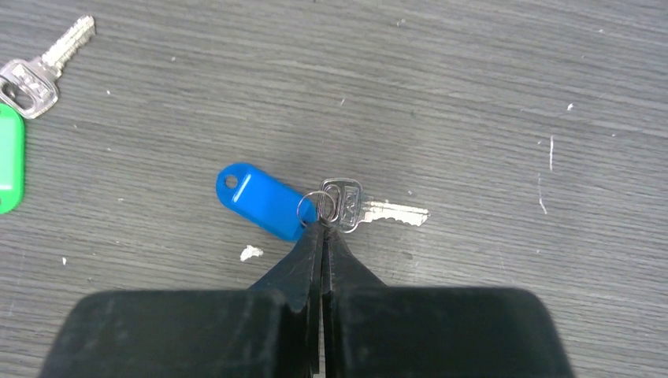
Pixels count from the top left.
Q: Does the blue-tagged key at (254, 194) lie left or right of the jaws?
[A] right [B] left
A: B
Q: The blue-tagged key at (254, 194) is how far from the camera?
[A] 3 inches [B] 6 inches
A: B
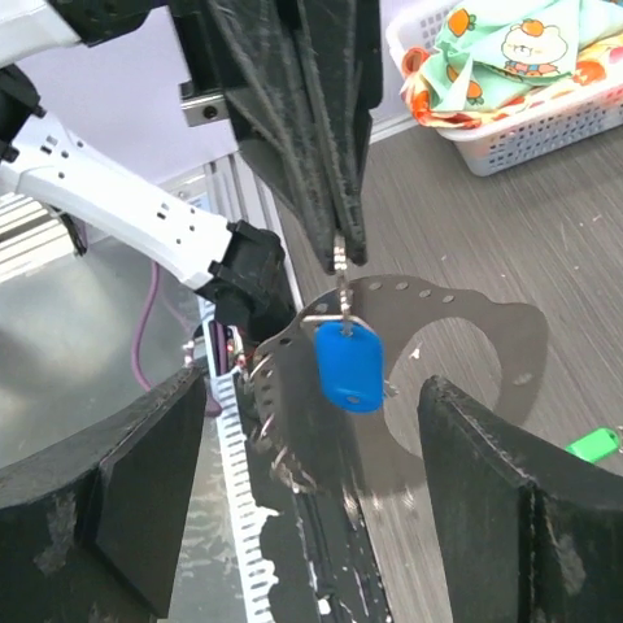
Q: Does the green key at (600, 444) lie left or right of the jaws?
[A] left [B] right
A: B
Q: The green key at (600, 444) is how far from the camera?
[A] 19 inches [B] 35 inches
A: A
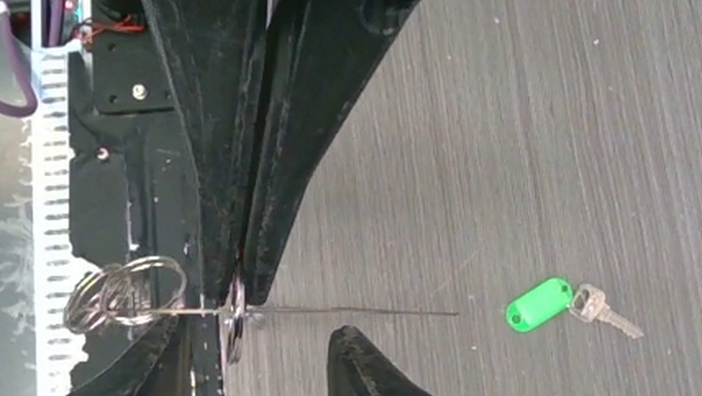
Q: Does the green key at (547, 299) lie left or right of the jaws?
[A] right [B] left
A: A
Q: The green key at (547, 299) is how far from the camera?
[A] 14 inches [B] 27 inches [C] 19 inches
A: C
